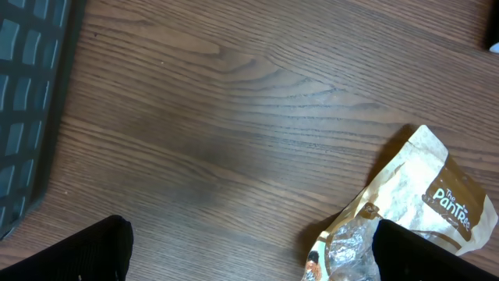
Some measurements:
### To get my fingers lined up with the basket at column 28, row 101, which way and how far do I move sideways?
left: 17.7 cm

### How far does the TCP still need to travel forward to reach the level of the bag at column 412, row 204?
13.7 cm

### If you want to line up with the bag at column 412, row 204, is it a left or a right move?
right

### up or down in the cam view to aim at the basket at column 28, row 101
up

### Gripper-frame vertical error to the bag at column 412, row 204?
down: 10.3 cm

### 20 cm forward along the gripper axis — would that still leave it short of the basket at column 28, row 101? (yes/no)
no

